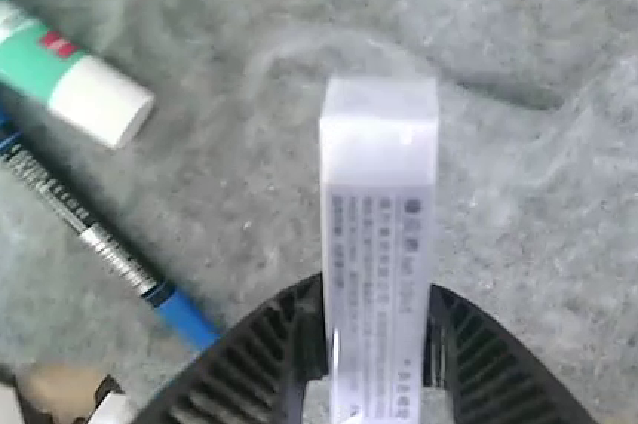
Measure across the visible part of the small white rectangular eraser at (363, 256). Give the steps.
Actual span ≈ 1.8 cm
Endpoints: (322, 256), (429, 256)
Apparent span = 429 - 322 = 107 px
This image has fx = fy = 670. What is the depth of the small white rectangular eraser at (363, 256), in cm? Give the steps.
Depth = focal length · actual span / apparent span = 670 · 1.8 / 107 = 11.3 cm
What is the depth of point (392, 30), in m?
0.198
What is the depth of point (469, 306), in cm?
12.4
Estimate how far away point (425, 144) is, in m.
0.103
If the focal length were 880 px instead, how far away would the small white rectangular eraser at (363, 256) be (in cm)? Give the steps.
Depth = focal length · actual span / apparent span = 880 · 1.8 / 107 = 14.8 cm
